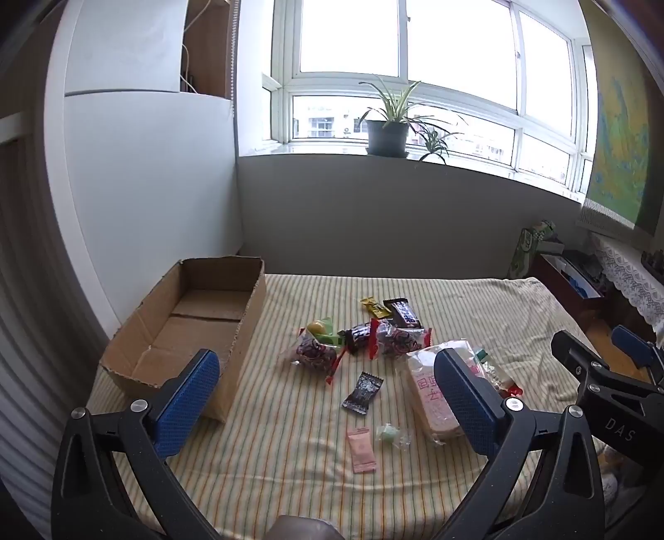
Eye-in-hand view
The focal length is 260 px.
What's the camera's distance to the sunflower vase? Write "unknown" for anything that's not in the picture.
unknown
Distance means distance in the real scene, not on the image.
Give me the direct distance from the point at (x=159, y=144) to the point at (x=198, y=444).
Best guess: 19.6 in.
Please report the distance between the lens and the pink sachet. Write "unknown" for anything that's not in the picture.
8.0 in, roughly.
Need to know if the point at (x=232, y=458) is further from the camera than the yellow-green sweet at (x=320, y=328). Write "unknown" for anything that's not in the picture.
nope
How far away from the viewer does the yellow packet sit? Write "unknown" for anything that's not in the picture.
The yellow packet sits about 15.4 in away.
Find the distance between the dark bar at (x=403, y=312) and the camera. Write "unknown" for anything that's not in the picture.
It's about 14.3 in away.
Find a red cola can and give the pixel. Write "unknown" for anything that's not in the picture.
unknown
